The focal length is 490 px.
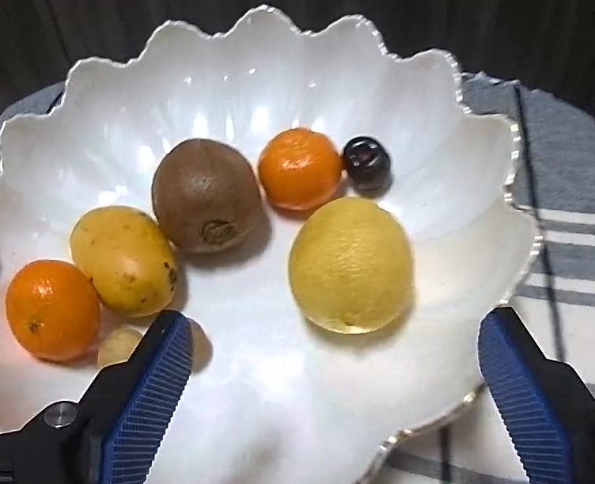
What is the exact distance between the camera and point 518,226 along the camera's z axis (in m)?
0.18

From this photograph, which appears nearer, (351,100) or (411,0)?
(351,100)

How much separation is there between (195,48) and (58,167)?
0.380 feet

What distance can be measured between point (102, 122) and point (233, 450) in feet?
0.69

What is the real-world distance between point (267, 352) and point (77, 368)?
0.09 m

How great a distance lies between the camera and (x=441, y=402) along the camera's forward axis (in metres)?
0.15

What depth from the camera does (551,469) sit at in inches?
2.84

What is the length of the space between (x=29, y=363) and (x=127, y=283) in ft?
0.21

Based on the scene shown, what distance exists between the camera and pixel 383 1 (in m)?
0.66

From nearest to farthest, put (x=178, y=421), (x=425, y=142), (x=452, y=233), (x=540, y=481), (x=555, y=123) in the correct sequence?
1. (x=540, y=481)
2. (x=178, y=421)
3. (x=452, y=233)
4. (x=425, y=142)
5. (x=555, y=123)

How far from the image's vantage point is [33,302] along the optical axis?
193 mm

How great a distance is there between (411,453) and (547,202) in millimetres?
171

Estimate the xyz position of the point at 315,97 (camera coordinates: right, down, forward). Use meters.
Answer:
(0.011, -0.090, 0.294)

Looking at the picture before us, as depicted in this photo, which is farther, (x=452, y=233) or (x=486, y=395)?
(x=452, y=233)

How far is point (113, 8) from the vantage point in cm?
71.7

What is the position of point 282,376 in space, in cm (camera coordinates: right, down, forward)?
(-0.8, 6.2, 21.9)

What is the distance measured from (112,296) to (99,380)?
0.14m

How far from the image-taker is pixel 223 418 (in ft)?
0.68

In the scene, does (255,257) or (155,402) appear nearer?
(155,402)

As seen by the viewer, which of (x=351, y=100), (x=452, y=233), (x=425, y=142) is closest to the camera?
(x=452, y=233)

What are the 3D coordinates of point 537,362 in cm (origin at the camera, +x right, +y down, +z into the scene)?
(4.9, 2.6, 9.0)

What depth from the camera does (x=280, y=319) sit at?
0.24 metres

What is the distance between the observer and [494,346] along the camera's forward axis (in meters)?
0.11
